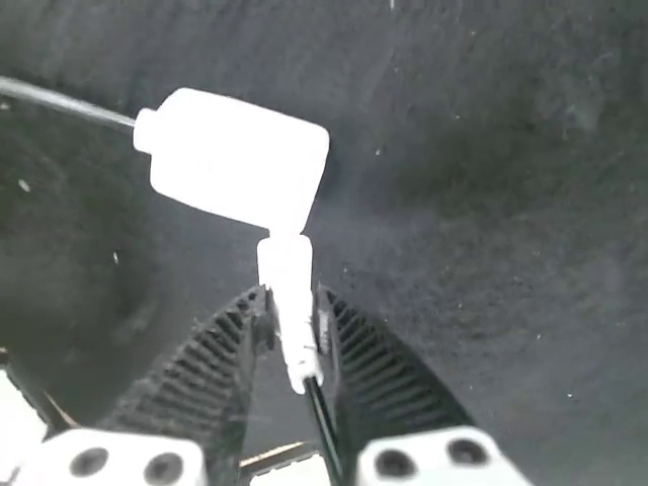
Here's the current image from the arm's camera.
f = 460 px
<question>Camera distance of pixel (258, 293)? Report lengths in centimeters.</question>
<answer>12.5cm.</answer>
<question>Camera distance of the white socket block at pixel (239, 157)? Report lengths in centimeters.</question>
<answer>12.7cm.</answer>
<question>Camera distance of the small white two-prong plug at pixel (289, 294)? Report lengths in centimeters.</question>
<answer>12.7cm.</answer>
<question>Camera distance of pixel (250, 248)? Report lengths in centimeters.</question>
<answer>17.3cm.</answer>
<question>Camera distance of pixel (368, 186)? Report lengths in centimeters.</question>
<answer>15.4cm.</answer>
